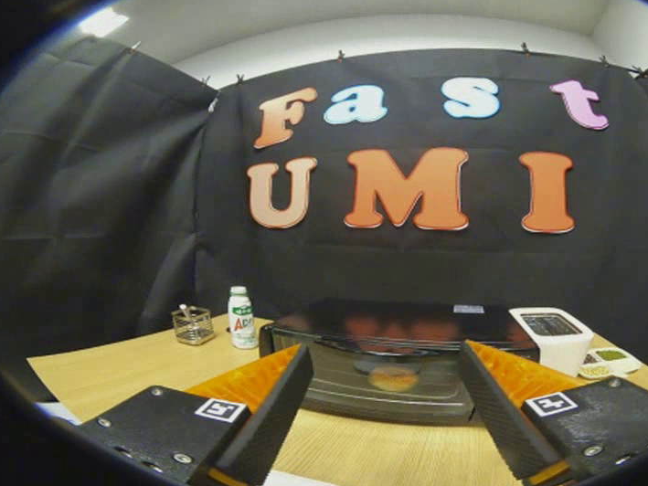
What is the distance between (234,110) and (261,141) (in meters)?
0.261

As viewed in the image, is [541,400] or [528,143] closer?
[541,400]

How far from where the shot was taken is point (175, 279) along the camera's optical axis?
1.126 meters

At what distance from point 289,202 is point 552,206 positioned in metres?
0.813

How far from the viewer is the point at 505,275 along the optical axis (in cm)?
68.5

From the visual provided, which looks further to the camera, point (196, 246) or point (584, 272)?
point (196, 246)

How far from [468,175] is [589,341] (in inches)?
23.37

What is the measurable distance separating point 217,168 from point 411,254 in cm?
84.7

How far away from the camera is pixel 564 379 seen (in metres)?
0.072

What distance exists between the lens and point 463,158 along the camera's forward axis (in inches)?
28.24

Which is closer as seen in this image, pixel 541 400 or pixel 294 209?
pixel 541 400

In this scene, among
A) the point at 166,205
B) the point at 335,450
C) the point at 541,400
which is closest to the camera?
the point at 541,400

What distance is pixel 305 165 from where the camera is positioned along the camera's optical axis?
936 millimetres

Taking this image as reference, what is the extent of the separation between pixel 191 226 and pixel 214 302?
38.4 centimetres

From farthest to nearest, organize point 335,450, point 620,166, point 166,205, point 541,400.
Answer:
1. point 166,205
2. point 620,166
3. point 335,450
4. point 541,400

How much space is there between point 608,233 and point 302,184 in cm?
97.3

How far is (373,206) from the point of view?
84.2 centimetres

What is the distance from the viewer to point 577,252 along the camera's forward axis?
0.588 metres

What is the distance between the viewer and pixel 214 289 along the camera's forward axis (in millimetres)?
1149

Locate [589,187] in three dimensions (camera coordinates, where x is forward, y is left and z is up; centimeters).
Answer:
(55.8, -73.4, 18.1)

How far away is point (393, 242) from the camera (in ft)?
2.691

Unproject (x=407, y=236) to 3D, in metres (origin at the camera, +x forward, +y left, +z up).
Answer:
(0.802, -0.231, 0.022)

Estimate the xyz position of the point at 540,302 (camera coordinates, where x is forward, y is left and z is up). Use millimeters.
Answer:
(639, -589, -201)
